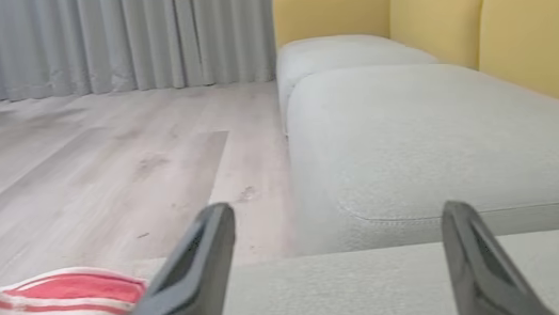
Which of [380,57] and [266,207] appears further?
[380,57]

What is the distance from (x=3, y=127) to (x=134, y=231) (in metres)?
1.798

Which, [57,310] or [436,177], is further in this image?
[436,177]

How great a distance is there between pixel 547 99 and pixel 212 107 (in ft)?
7.169

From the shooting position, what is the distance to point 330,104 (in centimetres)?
113.2

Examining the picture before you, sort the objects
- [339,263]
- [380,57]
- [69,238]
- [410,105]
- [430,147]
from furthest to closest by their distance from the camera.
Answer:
1. [380,57]
2. [69,238]
3. [410,105]
4. [430,147]
5. [339,263]

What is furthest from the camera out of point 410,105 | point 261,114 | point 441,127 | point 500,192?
point 261,114

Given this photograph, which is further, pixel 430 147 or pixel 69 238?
pixel 69 238

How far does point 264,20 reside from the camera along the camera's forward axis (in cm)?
364.2

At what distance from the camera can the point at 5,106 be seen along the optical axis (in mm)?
3536

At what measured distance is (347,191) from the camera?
67.7 centimetres

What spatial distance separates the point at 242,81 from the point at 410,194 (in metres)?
3.199

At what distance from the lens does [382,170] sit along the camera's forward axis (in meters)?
0.692

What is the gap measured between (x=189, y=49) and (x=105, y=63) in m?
0.573

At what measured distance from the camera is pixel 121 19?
3630 millimetres

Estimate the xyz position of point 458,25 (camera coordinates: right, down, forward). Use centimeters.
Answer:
(59.8, -44.3, 170.6)

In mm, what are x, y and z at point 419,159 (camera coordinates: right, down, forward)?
(193, 3, 699)

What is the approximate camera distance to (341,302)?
0.358m

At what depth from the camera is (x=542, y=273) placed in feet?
1.181

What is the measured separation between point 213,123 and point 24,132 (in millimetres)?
937

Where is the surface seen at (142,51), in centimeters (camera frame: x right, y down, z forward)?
(-91.6, -71.4, 369.0)

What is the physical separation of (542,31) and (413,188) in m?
0.806

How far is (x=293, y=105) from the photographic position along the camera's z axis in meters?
1.402
